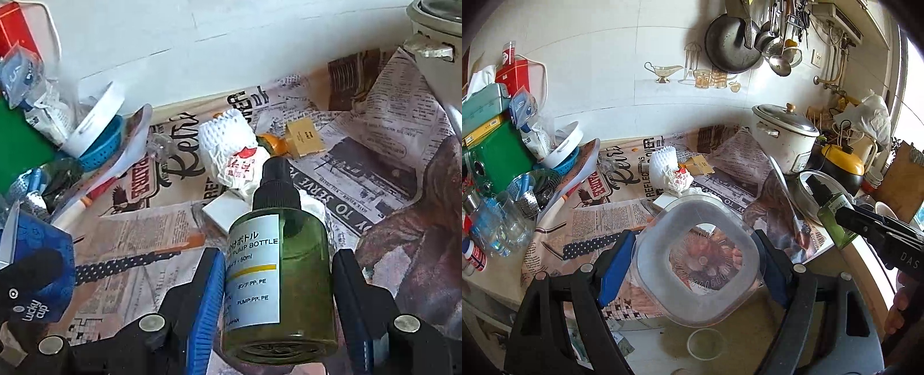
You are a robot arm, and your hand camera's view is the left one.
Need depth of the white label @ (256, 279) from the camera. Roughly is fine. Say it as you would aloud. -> Ten centimetres.
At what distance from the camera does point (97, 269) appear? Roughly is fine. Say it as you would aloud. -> Forty-eight centimetres.
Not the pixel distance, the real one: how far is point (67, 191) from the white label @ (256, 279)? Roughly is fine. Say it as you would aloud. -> Fifty-eight centimetres.
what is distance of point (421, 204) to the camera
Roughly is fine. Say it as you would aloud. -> Thirty-eight centimetres.
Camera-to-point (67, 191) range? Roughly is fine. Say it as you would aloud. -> Fifty-nine centimetres.
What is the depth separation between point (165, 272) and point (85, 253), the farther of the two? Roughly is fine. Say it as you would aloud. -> Eight centimetres.
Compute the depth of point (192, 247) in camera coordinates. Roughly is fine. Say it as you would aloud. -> Forty-five centimetres.
